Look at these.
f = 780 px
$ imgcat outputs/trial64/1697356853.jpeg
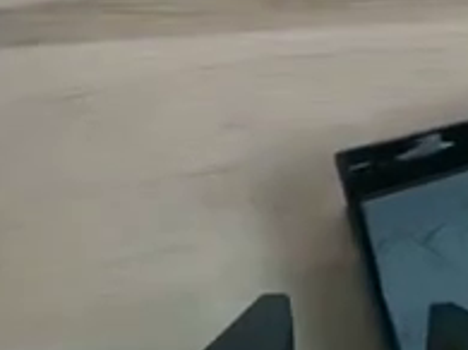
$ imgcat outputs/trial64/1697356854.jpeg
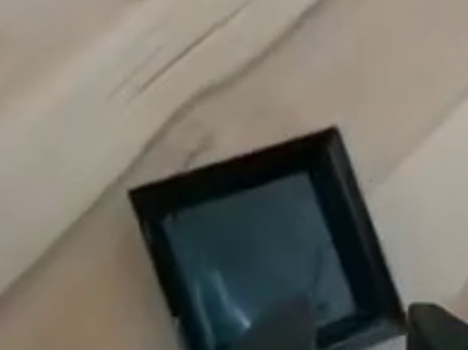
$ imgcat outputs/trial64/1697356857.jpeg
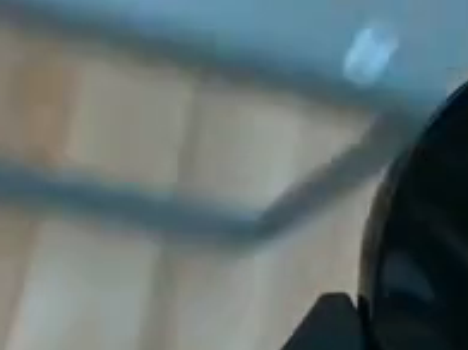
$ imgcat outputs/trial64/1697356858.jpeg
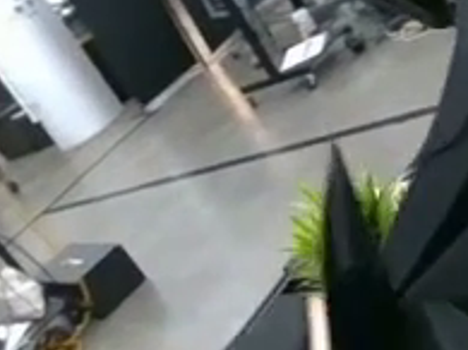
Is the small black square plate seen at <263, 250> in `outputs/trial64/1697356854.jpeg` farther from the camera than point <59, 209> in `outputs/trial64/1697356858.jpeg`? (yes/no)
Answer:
no
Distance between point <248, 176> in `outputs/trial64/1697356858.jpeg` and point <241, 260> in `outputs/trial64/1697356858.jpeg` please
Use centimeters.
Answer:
87.8 cm
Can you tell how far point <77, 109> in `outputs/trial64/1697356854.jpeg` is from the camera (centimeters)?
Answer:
22.3 cm
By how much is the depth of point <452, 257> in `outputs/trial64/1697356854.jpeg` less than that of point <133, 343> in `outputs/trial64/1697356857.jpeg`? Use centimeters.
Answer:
5.6 cm
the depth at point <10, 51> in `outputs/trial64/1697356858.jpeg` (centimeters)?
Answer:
554.9 cm
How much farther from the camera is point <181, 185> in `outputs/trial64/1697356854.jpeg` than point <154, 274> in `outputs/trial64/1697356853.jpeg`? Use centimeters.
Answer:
8.6 cm
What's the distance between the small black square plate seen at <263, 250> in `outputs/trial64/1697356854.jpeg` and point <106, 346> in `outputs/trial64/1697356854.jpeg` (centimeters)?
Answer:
5.1 cm
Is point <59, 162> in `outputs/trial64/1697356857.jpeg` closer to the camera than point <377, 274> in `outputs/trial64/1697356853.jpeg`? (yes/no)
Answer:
no
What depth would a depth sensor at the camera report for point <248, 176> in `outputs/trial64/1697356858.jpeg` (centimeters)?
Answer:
406.7 cm
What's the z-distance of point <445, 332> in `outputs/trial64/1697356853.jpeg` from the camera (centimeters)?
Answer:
9.3 cm
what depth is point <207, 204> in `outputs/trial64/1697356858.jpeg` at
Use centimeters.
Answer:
401.7 cm
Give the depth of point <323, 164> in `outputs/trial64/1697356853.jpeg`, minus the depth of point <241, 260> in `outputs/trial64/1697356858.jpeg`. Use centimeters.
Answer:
-312.8 cm
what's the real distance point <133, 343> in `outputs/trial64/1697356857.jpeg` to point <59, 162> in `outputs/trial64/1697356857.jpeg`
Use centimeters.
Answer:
7.4 cm
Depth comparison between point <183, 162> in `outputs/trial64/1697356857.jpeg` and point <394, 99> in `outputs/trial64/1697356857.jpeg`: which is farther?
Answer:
point <183, 162> in `outputs/trial64/1697356857.jpeg`
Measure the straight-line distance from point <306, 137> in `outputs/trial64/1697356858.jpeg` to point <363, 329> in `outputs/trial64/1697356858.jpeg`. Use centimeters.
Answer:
389.5 cm
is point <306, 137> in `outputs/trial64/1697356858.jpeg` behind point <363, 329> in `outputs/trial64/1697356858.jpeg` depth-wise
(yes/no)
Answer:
yes
